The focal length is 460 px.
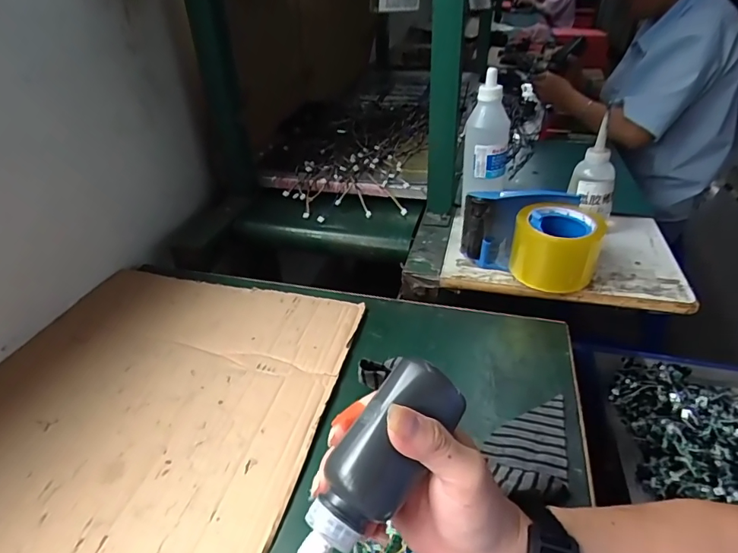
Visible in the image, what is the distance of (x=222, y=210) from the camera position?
78.3cm

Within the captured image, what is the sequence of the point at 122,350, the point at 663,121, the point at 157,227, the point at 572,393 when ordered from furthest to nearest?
the point at 663,121, the point at 157,227, the point at 122,350, the point at 572,393

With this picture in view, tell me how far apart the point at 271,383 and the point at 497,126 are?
45.5 centimetres

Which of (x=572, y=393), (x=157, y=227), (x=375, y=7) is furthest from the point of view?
(x=157, y=227)

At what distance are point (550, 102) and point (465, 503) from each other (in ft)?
3.970

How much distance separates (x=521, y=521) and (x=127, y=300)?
531 mm

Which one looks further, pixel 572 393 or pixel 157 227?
pixel 157 227

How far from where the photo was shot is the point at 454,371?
489mm

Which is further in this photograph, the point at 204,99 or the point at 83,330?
the point at 204,99

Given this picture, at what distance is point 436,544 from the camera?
0.885 feet

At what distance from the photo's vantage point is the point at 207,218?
76.1cm

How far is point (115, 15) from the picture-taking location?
59.7 centimetres

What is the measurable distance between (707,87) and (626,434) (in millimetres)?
841

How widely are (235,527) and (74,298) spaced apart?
15.93 inches

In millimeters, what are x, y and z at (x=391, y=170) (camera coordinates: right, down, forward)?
(42, -193, 831)

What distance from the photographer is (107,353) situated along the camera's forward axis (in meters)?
0.513

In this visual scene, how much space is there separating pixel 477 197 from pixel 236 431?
395 millimetres

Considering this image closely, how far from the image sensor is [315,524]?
0.234 meters

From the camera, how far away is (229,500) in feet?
1.225

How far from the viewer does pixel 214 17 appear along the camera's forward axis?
2.162 ft

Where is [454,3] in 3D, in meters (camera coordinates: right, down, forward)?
(0.095, -0.306, 0.511)

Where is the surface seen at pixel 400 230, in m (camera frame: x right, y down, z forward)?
(0.053, -0.077, 0.759)

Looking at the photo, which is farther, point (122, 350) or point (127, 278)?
point (127, 278)
